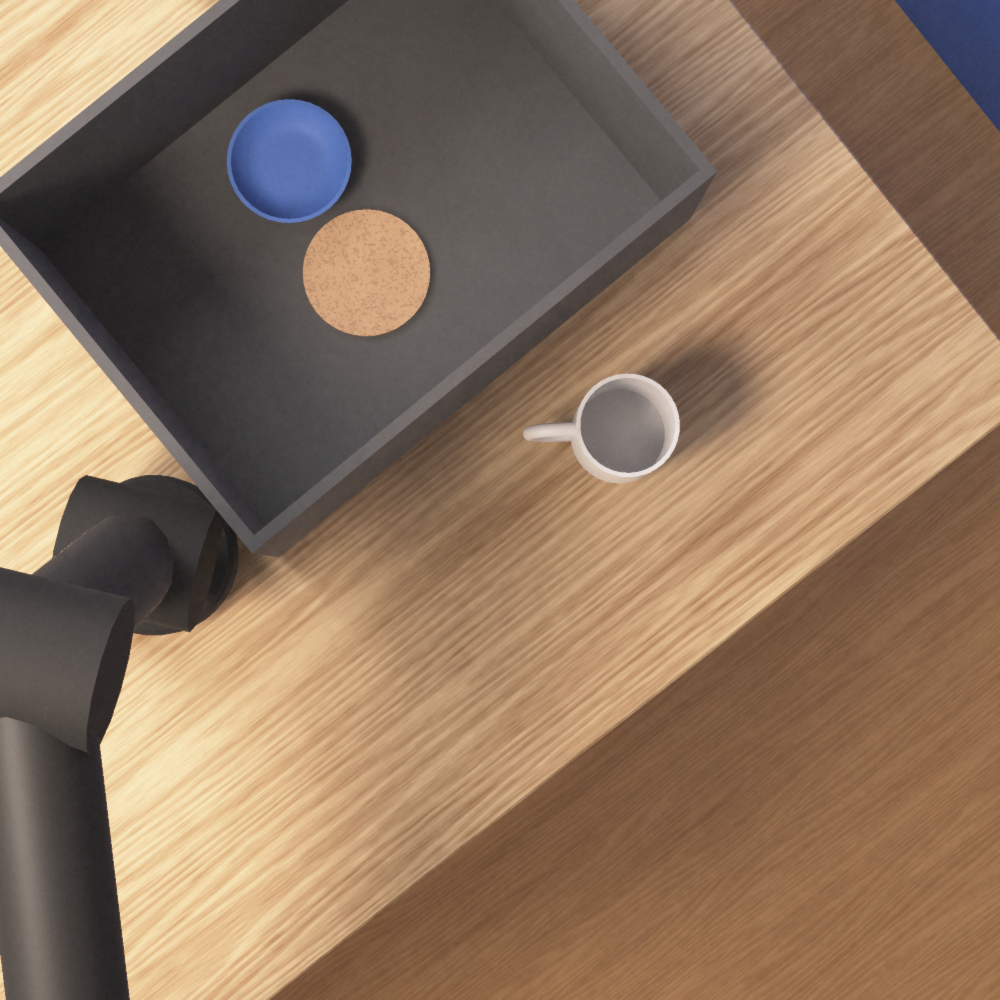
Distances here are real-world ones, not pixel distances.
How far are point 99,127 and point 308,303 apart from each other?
217 mm

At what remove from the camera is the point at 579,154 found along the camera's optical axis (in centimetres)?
147.3

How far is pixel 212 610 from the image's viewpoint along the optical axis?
1.431m

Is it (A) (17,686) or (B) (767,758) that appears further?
(B) (767,758)

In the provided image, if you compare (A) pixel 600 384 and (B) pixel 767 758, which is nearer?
(A) pixel 600 384

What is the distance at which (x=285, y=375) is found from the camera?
1.464 metres

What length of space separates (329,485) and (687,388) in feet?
1.041

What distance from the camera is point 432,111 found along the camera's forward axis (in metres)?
1.474

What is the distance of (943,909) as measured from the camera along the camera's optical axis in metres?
2.110

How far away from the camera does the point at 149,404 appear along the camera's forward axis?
4.314ft

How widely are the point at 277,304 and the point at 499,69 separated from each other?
9.60 inches

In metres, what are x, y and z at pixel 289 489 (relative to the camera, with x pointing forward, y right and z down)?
(1.460, -0.157, -0.008)

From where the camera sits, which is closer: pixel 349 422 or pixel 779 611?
pixel 349 422

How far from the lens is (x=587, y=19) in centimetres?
130.9

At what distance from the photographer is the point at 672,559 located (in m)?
1.463

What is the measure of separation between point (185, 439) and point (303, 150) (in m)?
0.251

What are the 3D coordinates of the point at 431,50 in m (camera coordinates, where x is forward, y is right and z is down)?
(1.476, -0.052, -0.339)

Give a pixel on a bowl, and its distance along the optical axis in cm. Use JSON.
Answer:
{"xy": [289, 161], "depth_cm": 146.7}
